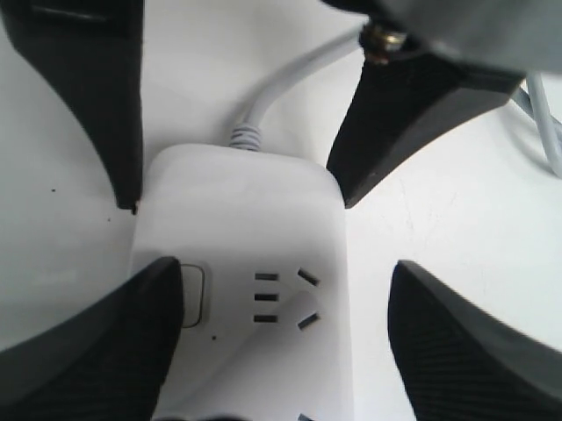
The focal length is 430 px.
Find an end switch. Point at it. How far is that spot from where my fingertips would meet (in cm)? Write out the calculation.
Where the fingertips would meet: at (285, 313), depth ≈ 12.0 cm
End switch: at (195, 294), depth ≈ 13.0 cm
Ahead = object depth - fingertip depth = 13.0 - 12.0 = 1.0 cm
Right of the fingertips ≈ -2.7 cm
Down from the fingertips ≈ -0.3 cm
Straight-line distance = √(ahead² + right² + down²) = √(1.0² + (-2.7)² + (-0.3)²) = 2.9 cm
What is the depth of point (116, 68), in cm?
9.0
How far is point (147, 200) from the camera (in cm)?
13.5
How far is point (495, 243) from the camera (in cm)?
21.1
